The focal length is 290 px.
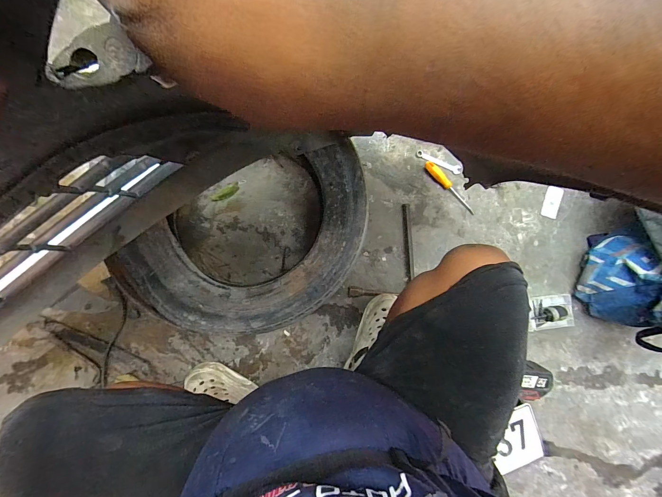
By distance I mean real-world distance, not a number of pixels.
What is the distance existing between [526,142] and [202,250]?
2.425ft

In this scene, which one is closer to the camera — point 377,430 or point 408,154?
point 377,430

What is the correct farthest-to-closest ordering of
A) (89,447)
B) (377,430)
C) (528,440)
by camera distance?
(528,440), (89,447), (377,430)

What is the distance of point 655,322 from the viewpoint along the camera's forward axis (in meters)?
0.708

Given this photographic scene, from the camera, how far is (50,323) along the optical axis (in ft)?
2.391

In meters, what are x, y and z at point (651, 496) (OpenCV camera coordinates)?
(0.967, 0.749, 0.883)

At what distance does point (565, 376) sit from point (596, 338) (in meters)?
0.133

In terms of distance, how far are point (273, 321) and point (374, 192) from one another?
0.415 meters

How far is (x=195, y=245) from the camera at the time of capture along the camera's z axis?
0.750m

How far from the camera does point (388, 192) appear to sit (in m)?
0.773

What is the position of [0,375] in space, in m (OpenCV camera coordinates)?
(-0.824, 0.317, 0.729)

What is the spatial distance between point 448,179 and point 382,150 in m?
0.188

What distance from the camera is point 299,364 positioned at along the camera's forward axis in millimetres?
767

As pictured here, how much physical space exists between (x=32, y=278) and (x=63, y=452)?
0.348m

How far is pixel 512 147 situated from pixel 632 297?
1.755 ft

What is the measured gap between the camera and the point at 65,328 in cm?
73.5

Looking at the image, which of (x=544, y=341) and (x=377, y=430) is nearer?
(x=377, y=430)

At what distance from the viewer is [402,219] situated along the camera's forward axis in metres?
0.769

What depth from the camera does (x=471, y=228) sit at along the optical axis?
0.778 metres

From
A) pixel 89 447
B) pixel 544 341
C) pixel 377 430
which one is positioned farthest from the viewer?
pixel 544 341

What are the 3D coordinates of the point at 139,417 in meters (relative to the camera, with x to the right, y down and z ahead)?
(-0.264, 0.232, 0.403)

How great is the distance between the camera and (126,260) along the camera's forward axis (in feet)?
2.087
